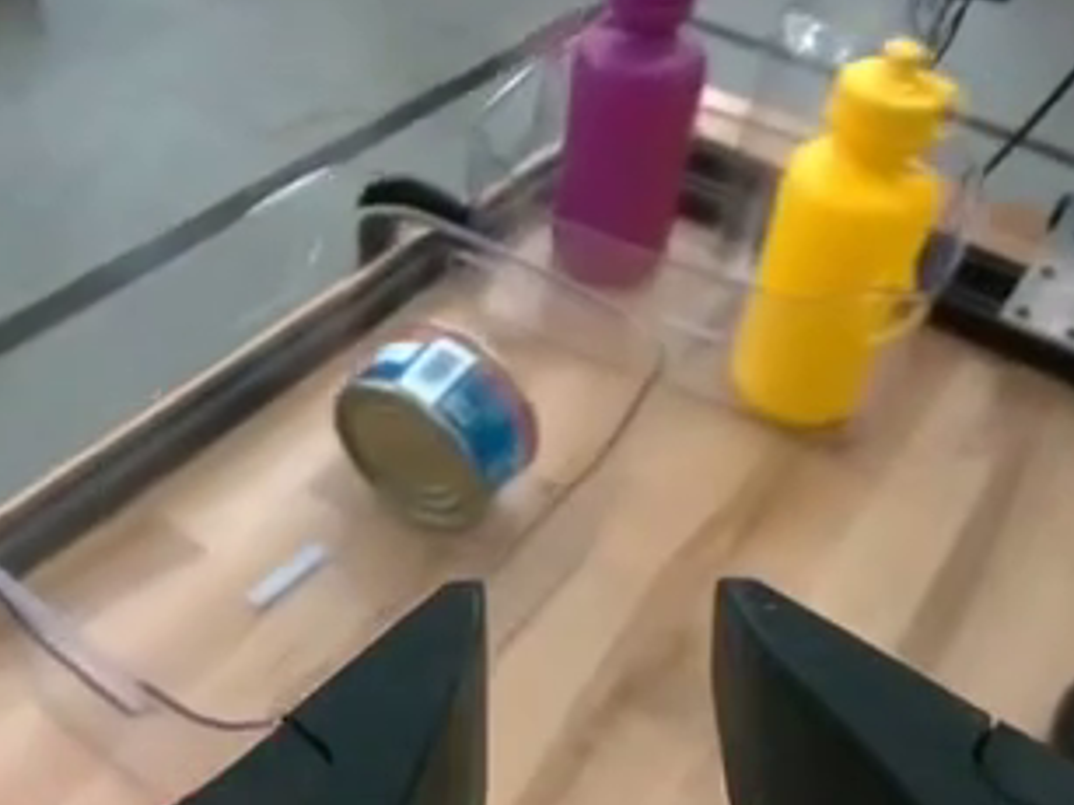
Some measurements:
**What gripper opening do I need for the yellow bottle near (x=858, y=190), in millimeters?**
roughly 69 millimeters

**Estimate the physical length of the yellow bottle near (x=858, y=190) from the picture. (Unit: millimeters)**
About 194 millimeters, I think.

